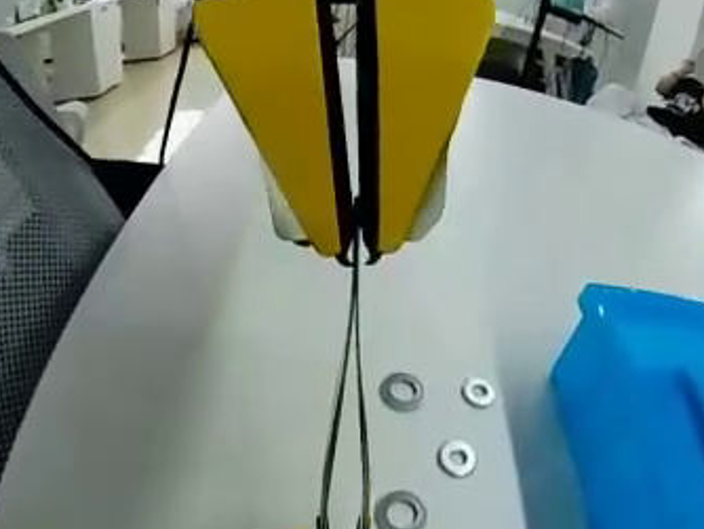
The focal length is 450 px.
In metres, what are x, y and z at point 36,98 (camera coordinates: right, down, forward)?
(-0.180, -0.106, 0.200)

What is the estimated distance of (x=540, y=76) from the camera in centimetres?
212.4

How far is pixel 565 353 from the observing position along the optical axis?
0.607 feet

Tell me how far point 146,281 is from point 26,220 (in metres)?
0.081

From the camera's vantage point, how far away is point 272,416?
16.8 centimetres

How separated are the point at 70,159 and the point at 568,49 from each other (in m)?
2.303

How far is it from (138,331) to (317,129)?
0.169 meters

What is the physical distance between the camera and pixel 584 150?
1.563ft

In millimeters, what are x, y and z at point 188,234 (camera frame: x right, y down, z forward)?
(-98, -20, 257)

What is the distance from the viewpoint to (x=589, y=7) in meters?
1.527

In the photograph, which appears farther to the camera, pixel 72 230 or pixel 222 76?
pixel 72 230

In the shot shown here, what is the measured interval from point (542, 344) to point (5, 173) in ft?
0.991

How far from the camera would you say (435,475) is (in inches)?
6.08

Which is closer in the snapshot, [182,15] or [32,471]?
[32,471]

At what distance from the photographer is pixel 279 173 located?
0.066 m

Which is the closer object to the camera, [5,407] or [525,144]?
[5,407]

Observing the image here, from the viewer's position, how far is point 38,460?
0.441 ft

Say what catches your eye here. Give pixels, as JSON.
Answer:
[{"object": "thin metal tweezers", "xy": [338, 409]}]
